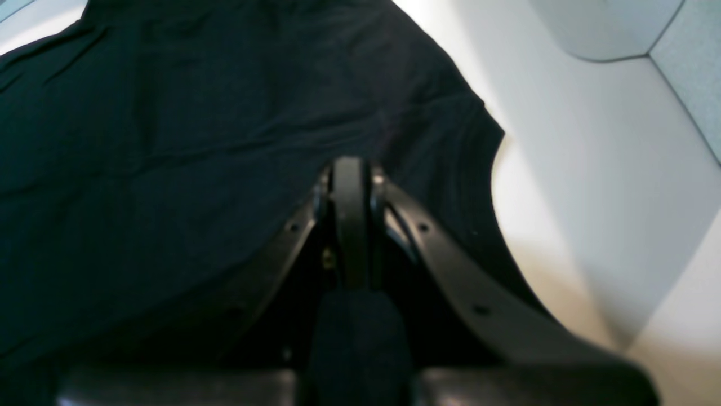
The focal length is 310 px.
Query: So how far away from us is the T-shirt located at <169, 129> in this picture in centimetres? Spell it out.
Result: twenty-three centimetres
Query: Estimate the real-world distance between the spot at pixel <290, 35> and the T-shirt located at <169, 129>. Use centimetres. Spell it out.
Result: thirteen centimetres
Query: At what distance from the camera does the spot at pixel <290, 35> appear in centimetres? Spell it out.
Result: twenty-six centimetres
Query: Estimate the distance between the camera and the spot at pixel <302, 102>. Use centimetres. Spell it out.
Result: twenty-three centimetres
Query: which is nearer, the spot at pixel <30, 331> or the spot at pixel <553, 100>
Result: the spot at pixel <30, 331>
